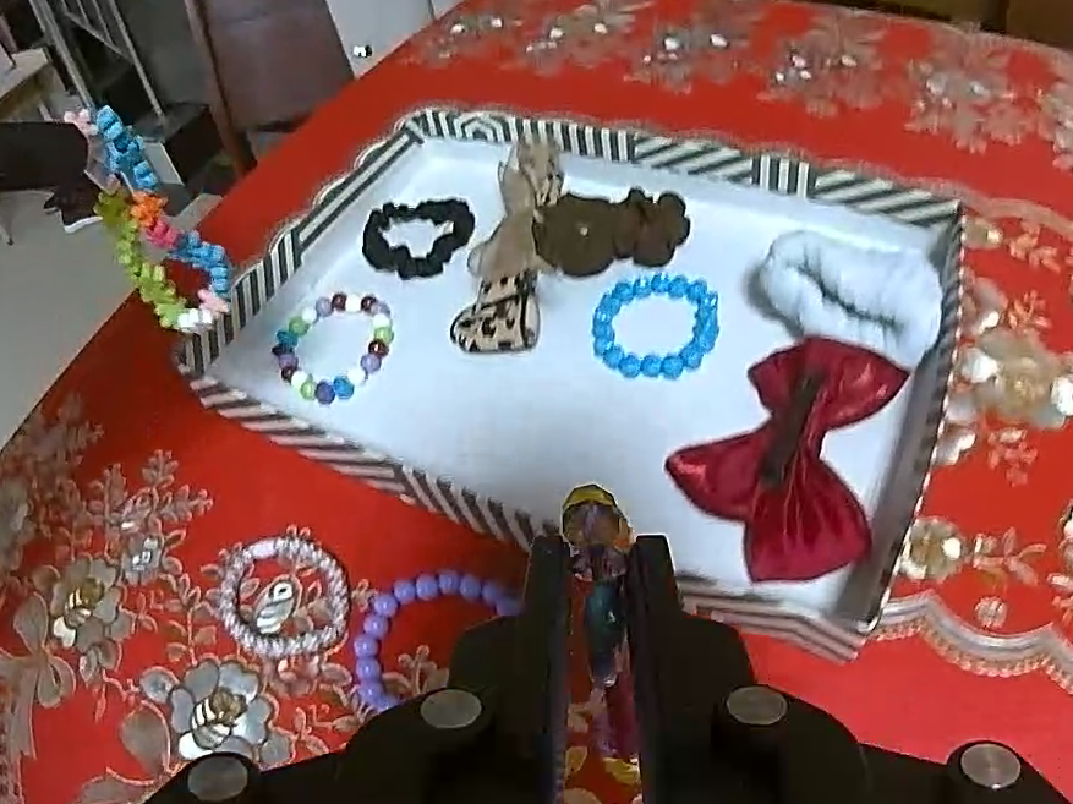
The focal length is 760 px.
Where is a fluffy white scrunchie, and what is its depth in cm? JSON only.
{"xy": [869, 297], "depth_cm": 30.2}
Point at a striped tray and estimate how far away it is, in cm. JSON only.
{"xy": [835, 634], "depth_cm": 21.9}
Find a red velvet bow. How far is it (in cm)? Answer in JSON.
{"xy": [767, 480], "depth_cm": 27.6}
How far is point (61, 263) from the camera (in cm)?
188.8
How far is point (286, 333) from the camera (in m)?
0.38
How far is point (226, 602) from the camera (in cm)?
28.5
